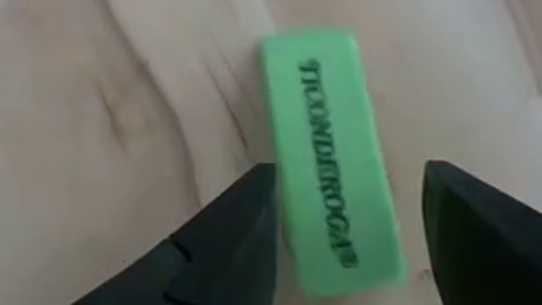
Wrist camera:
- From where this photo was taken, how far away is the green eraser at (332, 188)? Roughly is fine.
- Close to 12 cm.
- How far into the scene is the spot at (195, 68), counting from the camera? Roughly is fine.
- Depth: 13 cm.
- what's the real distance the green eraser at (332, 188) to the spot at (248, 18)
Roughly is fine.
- ~5 cm
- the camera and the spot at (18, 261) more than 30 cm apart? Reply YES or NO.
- NO.
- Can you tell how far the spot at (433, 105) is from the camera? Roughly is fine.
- Around 13 cm.
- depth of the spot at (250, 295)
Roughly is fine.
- 8 cm.
